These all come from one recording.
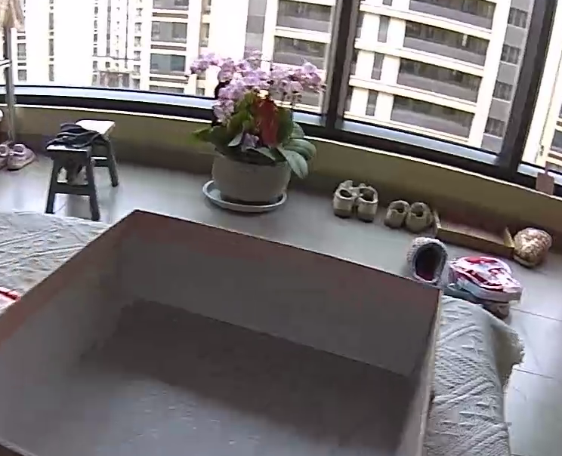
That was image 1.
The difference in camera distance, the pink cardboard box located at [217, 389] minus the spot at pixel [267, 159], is -144 centimeters.
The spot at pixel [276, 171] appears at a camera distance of 177 centimeters.
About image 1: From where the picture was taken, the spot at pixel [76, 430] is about 24 centimeters away.
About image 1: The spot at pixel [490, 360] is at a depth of 36 centimeters.
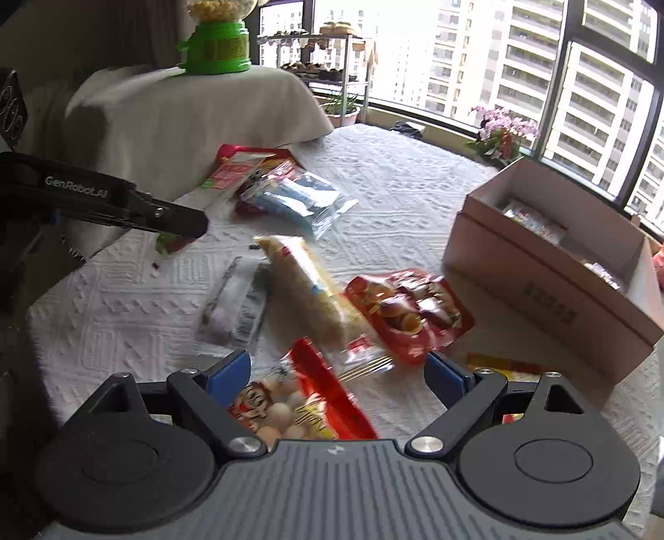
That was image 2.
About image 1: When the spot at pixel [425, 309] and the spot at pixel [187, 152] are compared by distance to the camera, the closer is the spot at pixel [425, 309].
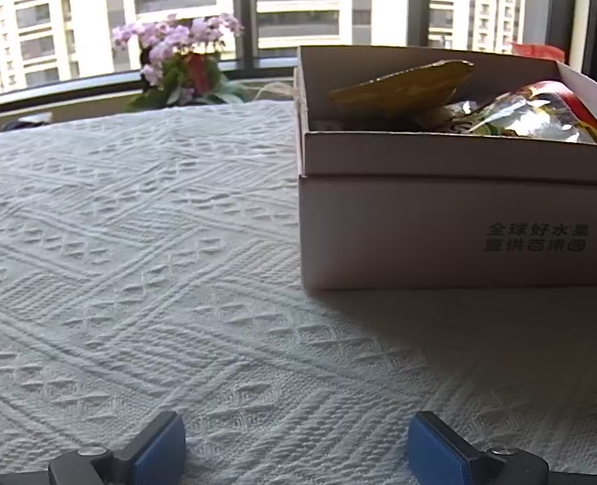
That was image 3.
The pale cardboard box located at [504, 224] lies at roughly 20 centimeters from the camera.
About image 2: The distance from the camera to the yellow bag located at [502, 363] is 18 centimeters.
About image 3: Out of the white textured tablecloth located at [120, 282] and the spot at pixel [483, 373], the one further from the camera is the white textured tablecloth located at [120, 282].
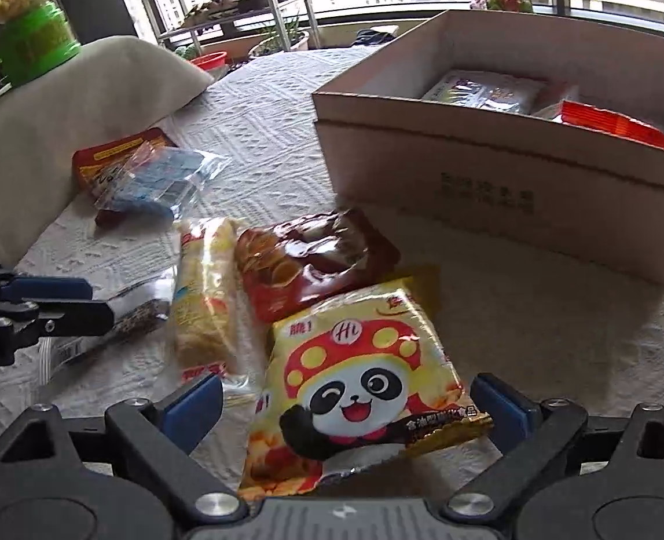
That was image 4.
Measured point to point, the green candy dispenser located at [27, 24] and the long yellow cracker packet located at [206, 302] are 35 centimeters apart.
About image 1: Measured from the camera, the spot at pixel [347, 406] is 29 centimeters away.
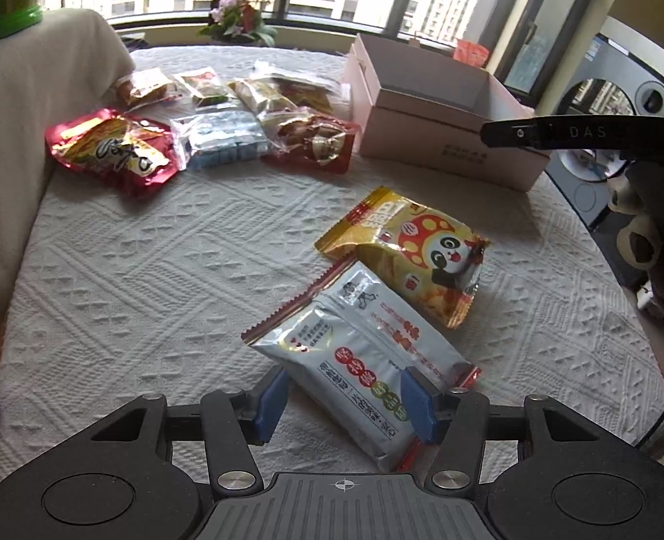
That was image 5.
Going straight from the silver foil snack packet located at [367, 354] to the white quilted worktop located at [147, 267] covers 14 centimeters.
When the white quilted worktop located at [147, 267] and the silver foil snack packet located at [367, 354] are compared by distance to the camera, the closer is the silver foil snack packet.
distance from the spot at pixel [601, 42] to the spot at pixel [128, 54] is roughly 185 centimeters
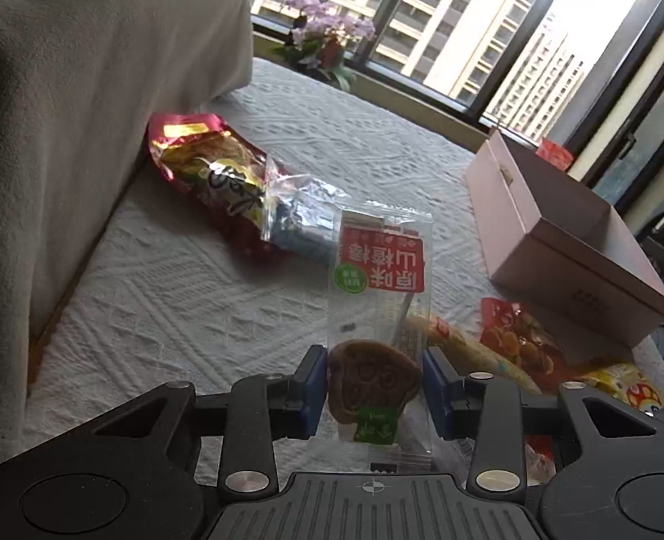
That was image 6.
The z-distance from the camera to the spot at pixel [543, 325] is 31 centimeters.
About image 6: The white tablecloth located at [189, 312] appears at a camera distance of 19 centimeters.
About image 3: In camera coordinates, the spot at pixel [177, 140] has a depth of 38 centimeters.
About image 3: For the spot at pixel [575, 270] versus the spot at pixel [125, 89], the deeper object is the spot at pixel [125, 89].
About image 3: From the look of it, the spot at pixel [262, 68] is 198 centimeters from the camera.
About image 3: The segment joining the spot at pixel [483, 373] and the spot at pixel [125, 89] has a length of 198 centimeters.
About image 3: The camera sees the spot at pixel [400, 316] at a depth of 21 centimeters.
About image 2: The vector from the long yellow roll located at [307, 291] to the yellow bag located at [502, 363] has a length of 14 centimeters.
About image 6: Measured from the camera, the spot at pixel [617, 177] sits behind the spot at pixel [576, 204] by 111 centimeters.
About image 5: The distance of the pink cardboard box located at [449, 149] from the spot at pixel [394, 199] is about 10 centimeters.
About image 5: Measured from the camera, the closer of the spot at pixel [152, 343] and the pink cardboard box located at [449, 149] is the spot at pixel [152, 343].
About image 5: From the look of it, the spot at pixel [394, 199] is 25 centimeters from the camera.
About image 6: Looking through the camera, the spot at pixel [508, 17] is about 175 centimeters away.
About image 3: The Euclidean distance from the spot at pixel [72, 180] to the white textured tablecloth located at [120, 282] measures 13 centimeters.
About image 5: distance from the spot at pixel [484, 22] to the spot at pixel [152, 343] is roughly 257 centimeters
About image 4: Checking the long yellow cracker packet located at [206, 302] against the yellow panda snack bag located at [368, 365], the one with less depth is the yellow panda snack bag.
